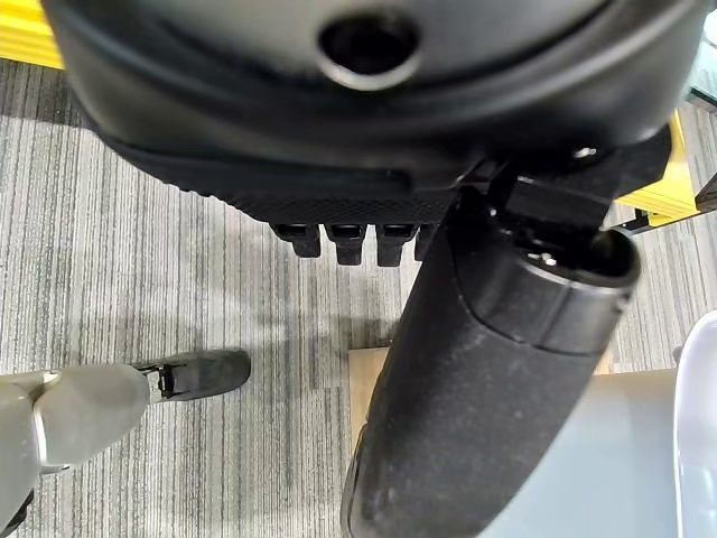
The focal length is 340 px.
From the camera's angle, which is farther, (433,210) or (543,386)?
(433,210)

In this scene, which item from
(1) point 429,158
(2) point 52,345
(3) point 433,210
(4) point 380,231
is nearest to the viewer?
(1) point 429,158

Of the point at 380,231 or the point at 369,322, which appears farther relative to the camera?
the point at 369,322

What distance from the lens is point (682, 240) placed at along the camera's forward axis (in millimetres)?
1116

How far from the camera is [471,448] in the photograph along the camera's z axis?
2.96 inches

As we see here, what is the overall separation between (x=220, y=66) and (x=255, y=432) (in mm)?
585

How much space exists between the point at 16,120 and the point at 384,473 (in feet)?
2.392

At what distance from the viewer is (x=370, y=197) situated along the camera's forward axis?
2.77 inches

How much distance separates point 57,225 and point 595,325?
0.671 metres

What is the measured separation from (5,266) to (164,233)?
20.5 cm

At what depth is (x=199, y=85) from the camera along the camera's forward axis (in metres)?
0.045

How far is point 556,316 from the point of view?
0.061 meters

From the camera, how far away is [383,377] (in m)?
0.087

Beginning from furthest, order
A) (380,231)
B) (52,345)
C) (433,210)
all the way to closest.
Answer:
1. (52,345)
2. (380,231)
3. (433,210)

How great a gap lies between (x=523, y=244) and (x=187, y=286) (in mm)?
566

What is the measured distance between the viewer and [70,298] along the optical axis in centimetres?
48.8

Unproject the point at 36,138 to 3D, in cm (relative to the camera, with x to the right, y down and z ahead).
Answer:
(-50.4, -21.3, 49.8)

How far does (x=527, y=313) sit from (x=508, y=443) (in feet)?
0.104

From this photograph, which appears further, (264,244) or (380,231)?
(264,244)

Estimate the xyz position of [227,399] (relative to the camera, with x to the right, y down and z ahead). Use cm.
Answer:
(-23.1, 18.2, 53.0)

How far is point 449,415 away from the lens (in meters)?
0.072

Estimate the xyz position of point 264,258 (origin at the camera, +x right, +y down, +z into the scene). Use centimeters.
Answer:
(-18.5, -4.0, 56.4)

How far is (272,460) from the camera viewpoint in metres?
0.543
